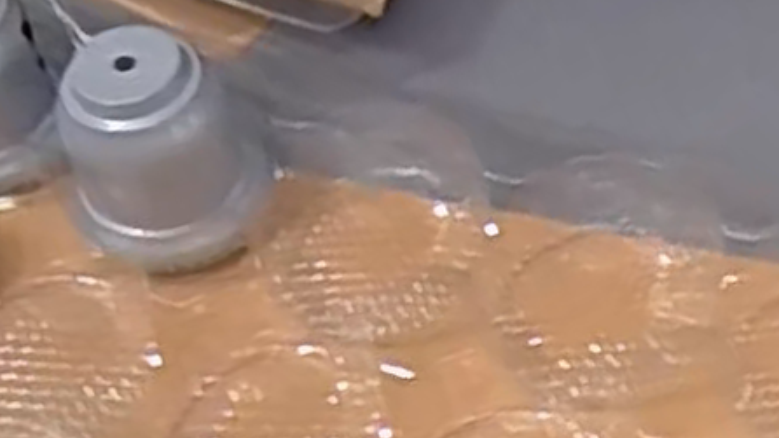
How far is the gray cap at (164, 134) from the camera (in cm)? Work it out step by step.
Edge pixels: (164, 29), (164, 273)
Real span ≈ 10.6 cm
Span in the image = 273 - 29 = 244 px
Focal length ≈ 1310 px
Distance from the camera = focal length * real span / span in the image = 1310 * 10.6 / 244 = 56.9 cm
